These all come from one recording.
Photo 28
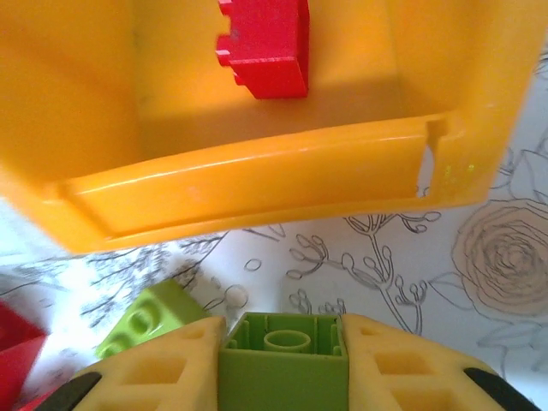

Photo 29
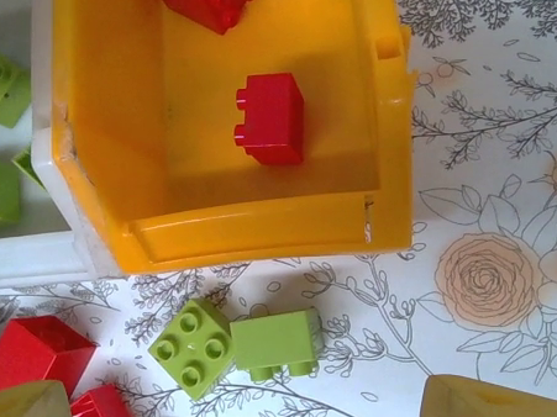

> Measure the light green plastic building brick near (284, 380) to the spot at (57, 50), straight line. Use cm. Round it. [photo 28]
11cm
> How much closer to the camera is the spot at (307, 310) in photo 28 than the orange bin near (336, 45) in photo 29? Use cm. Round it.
11cm
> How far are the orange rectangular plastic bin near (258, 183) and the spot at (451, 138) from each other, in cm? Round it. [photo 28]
4cm
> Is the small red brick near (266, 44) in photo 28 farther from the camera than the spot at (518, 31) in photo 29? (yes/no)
no
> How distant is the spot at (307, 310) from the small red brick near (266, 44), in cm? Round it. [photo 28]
9cm
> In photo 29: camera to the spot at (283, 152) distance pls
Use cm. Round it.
21cm
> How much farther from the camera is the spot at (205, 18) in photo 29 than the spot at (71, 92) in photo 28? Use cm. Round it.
13cm
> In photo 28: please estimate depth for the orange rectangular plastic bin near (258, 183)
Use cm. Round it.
8cm
